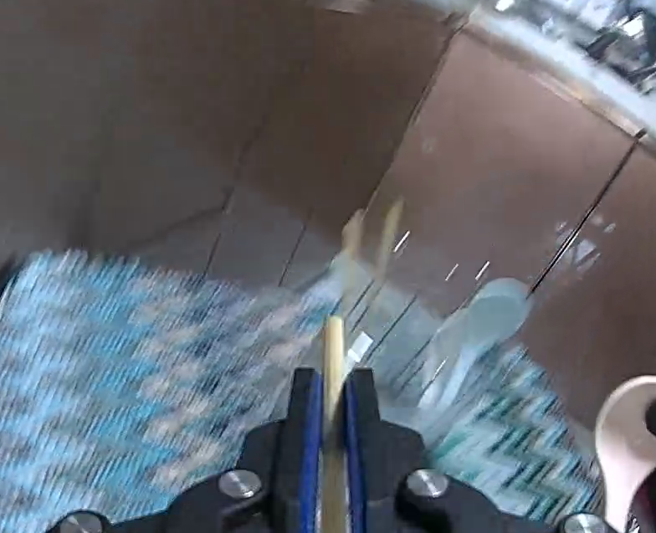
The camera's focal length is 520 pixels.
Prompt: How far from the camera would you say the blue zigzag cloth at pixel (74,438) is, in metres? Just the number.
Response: 0.323

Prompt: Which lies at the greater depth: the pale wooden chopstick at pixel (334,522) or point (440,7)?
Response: point (440,7)

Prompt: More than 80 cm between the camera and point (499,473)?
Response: No

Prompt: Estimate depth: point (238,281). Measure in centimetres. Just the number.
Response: 89.0

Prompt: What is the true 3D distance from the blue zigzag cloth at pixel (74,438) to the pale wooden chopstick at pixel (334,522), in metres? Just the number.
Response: 0.280

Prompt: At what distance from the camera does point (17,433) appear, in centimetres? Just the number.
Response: 30.3

